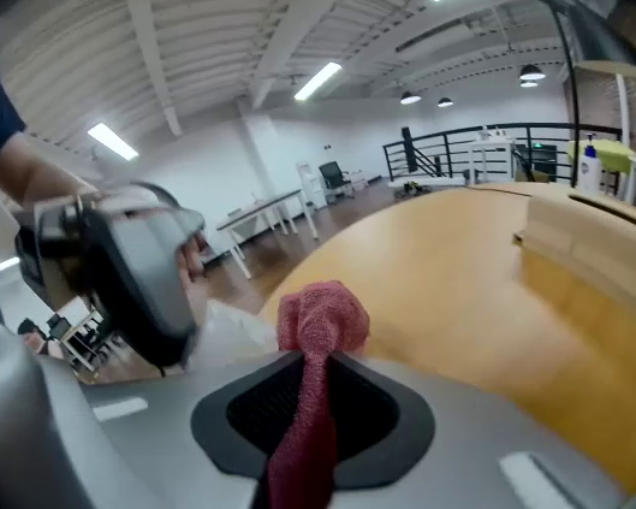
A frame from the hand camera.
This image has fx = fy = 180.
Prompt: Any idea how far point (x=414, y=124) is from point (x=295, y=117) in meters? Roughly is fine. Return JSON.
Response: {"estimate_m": 3.8}

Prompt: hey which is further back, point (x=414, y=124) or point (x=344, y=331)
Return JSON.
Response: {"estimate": "point (x=414, y=124)"}

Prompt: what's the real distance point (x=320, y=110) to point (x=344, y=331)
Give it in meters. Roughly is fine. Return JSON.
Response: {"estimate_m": 4.9}

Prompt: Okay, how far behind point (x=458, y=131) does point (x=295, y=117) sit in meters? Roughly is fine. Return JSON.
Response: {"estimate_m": 1.3}

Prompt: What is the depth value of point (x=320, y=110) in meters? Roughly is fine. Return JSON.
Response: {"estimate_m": 3.6}

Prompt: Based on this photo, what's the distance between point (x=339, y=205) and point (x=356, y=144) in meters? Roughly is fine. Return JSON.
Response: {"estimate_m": 1.9}

